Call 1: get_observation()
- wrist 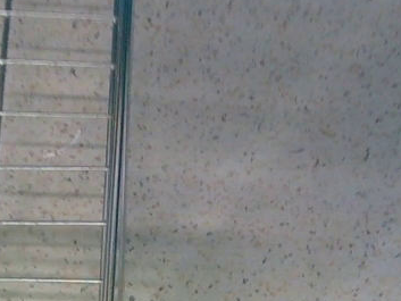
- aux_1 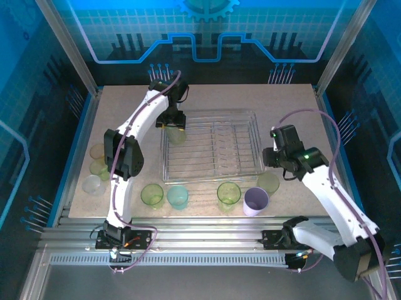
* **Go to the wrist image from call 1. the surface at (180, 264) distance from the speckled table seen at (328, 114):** 13.2 cm
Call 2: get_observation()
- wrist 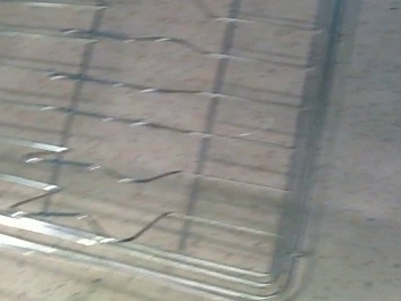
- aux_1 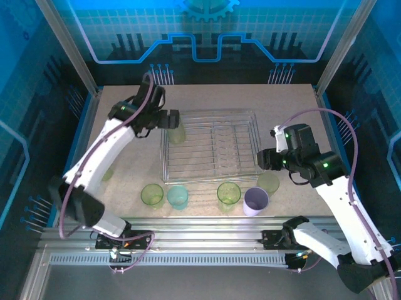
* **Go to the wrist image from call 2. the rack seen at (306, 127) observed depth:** 33.5 cm
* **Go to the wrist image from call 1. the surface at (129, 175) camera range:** 26.9 cm
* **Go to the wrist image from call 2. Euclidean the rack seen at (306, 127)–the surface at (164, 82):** 11.9 cm
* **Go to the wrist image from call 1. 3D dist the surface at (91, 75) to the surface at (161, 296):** 14.2 cm
